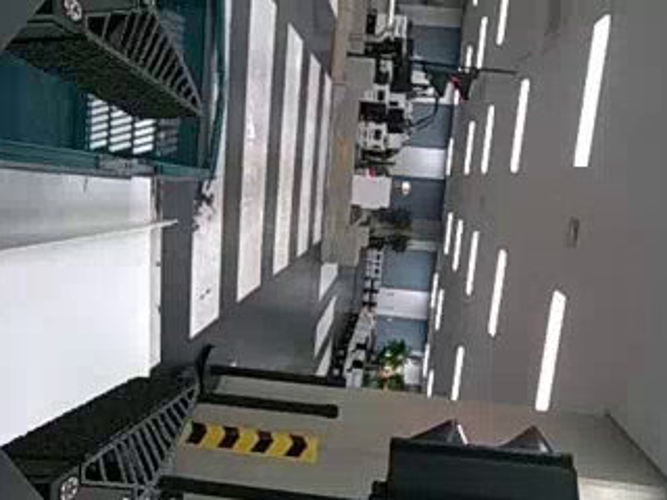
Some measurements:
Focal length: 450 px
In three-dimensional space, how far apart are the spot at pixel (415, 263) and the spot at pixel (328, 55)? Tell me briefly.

~1015 centimeters

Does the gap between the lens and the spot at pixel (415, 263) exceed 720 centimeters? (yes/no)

Yes.

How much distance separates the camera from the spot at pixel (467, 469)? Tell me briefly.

The spot at pixel (467, 469) sits about 168 centimeters away.

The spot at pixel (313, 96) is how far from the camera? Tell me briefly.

Close to 524 centimeters.

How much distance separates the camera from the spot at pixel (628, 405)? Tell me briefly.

Roughly 272 centimeters.

